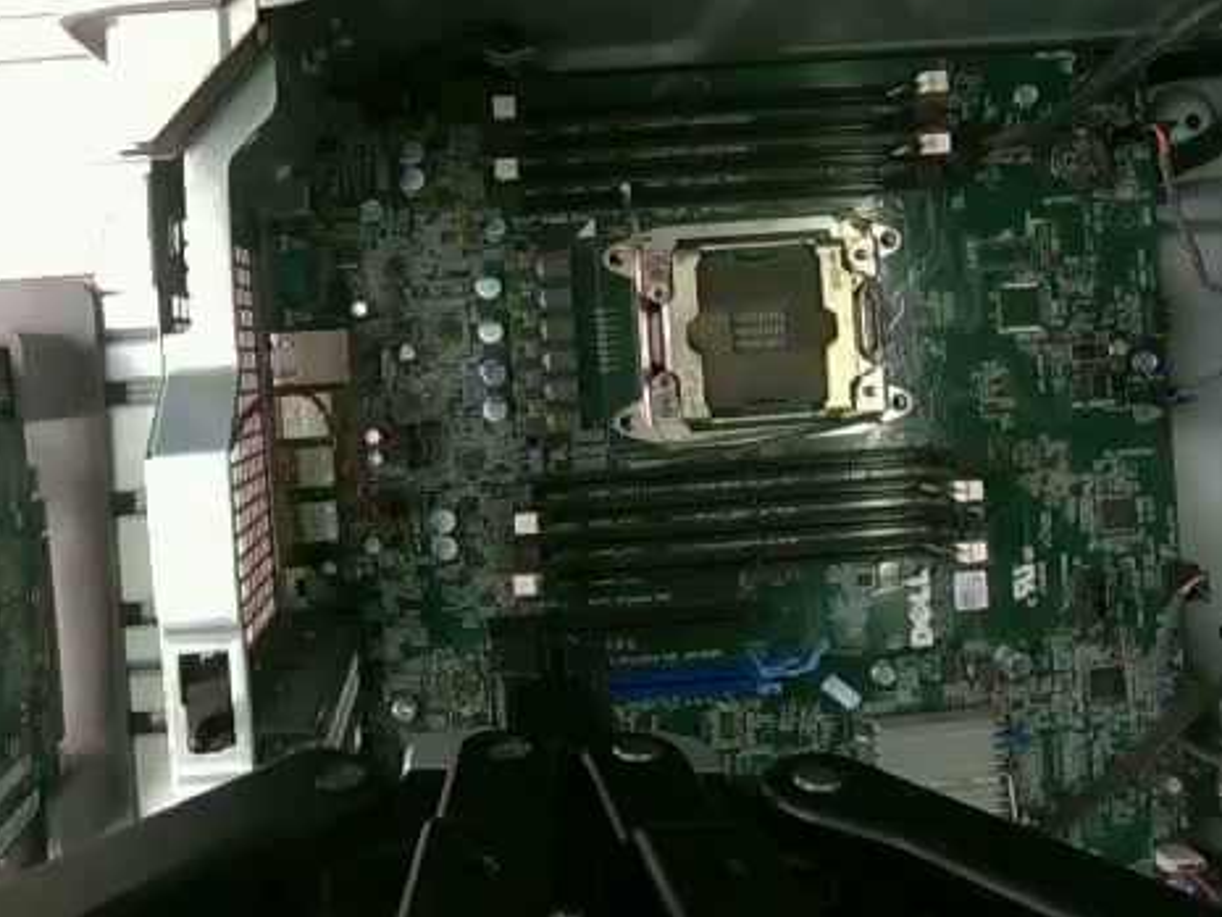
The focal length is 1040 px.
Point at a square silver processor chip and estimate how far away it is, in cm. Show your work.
Location: (760, 321)
Edges: (639, 337), (880, 321)
Size in pixels = sqrt((880 - 639)^2 + (337 - 321)^2) = 242 px
True size: about 8.3 cm
Depth = focal length * true size / size in pixels = 1040 * 8.3 / 242 = 35.7 cm
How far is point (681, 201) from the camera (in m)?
0.355
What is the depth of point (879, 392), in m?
0.353
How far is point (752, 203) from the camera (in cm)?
35.5
